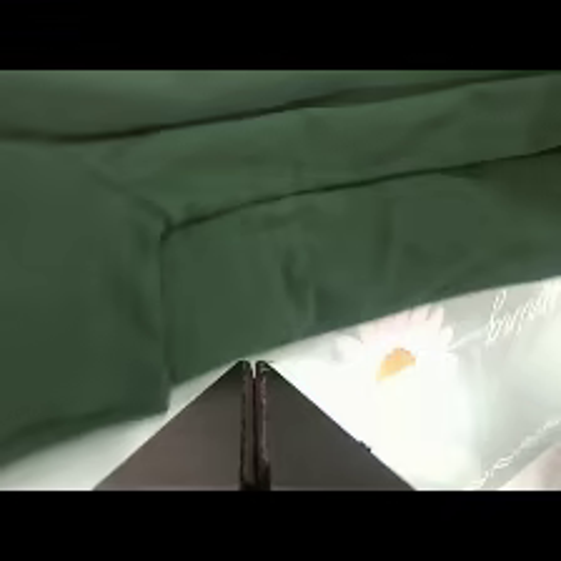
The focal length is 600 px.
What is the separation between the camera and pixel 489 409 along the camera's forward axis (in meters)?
0.445

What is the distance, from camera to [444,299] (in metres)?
0.405

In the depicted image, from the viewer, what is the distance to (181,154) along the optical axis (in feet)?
0.951

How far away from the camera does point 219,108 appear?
0.972 ft

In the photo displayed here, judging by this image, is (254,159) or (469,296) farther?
(469,296)

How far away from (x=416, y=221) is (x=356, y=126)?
0.078 meters

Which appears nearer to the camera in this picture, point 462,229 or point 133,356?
point 133,356

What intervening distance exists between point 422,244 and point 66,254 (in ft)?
0.732

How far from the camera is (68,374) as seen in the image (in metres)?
0.273

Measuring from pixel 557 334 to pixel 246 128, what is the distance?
33.0 cm

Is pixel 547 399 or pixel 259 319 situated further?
pixel 547 399

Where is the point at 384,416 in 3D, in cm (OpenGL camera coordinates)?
(7.9, -8.1, -38.5)

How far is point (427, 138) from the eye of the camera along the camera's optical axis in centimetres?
37.4

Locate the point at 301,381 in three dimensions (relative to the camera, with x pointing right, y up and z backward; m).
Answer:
(0.023, -0.053, -0.346)

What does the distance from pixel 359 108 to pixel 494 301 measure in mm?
188

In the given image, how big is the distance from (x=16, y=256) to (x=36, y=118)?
59mm

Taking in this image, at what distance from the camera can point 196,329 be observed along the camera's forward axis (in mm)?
307

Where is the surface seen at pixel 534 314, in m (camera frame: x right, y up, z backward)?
(0.213, -0.019, -0.469)

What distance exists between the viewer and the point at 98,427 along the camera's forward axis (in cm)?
28.3

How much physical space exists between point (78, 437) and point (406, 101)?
261mm

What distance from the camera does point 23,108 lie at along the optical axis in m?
0.248
